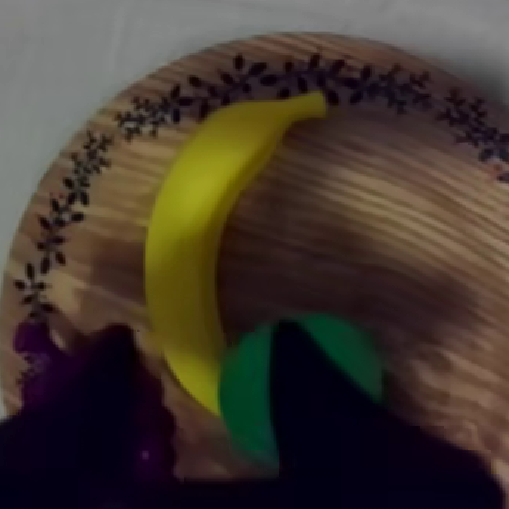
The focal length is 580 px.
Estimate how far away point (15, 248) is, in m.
0.290
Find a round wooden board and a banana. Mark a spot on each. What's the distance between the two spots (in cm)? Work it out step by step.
Round wooden board: pixel (409, 229), depth: about 24.5 cm
Banana: pixel (230, 148), depth: about 23.6 cm
Difference across the image: about 8.6 cm
Depth difference = 24.5 - 23.6 = 0.9 cm
Distance = sqrt(difference across the image^2 + depth difference^2) = sqrt(8.6^2 + 0.9^2) = 8.6 cm
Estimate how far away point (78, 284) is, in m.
0.285
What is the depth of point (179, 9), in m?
0.278
